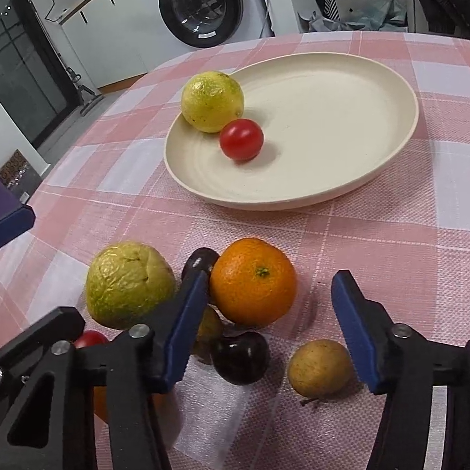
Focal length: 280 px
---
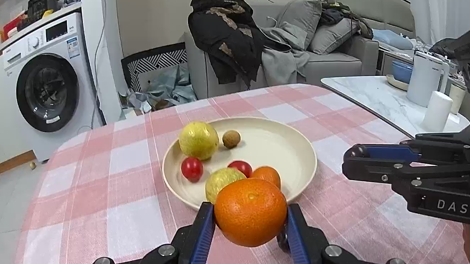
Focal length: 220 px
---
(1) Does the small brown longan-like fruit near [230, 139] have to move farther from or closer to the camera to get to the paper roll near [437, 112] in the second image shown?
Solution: Farther.
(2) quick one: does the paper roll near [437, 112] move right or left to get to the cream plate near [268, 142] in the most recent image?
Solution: Left.
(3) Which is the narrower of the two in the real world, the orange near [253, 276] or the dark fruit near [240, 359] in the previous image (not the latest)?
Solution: The dark fruit.
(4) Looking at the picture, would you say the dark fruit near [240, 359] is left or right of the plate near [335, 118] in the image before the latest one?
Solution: Left.
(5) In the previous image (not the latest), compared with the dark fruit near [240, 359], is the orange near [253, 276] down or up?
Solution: Up.
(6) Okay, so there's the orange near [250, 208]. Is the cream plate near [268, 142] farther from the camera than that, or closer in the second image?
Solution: Farther.
